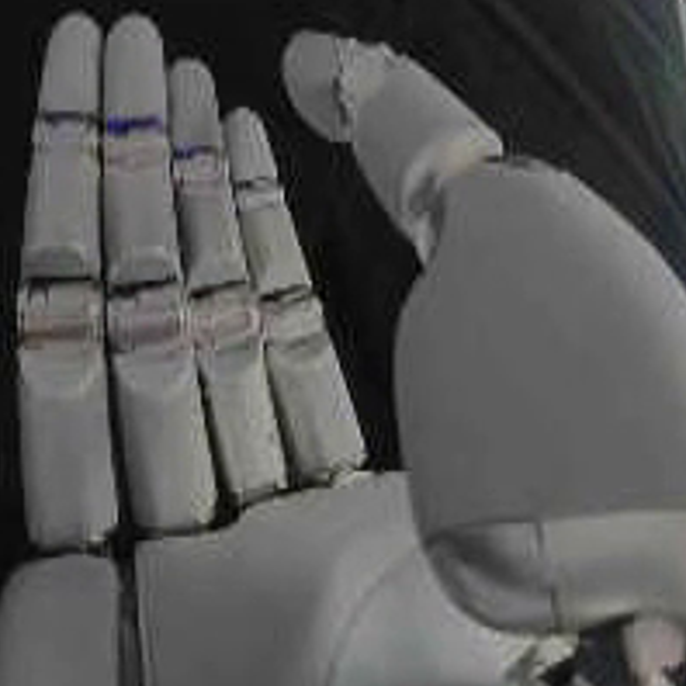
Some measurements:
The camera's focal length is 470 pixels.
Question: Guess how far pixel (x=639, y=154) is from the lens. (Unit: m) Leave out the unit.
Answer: 1.191

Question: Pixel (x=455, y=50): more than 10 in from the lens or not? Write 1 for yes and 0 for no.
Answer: 1

